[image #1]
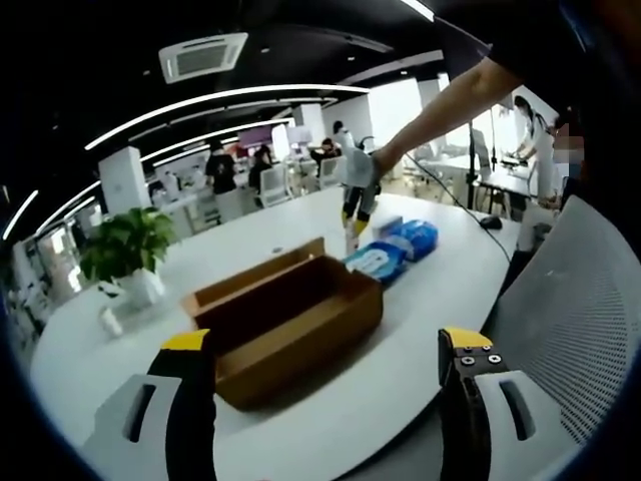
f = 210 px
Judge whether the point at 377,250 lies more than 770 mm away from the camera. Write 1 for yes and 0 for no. 0
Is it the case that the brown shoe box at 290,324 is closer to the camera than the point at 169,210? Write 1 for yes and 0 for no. 1
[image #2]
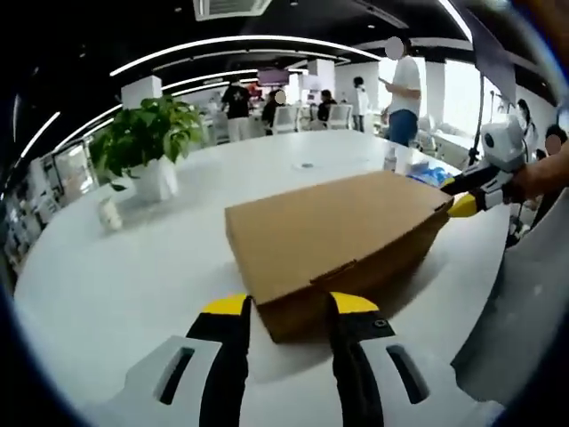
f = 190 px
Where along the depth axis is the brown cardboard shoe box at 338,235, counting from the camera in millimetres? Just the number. 165
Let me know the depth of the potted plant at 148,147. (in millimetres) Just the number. 347
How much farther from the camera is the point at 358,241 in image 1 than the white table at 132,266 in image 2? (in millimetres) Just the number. 253
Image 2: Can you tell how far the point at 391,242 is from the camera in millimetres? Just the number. 151
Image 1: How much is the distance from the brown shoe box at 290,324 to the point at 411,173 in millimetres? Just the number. 4443
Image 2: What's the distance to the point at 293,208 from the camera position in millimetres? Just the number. 210
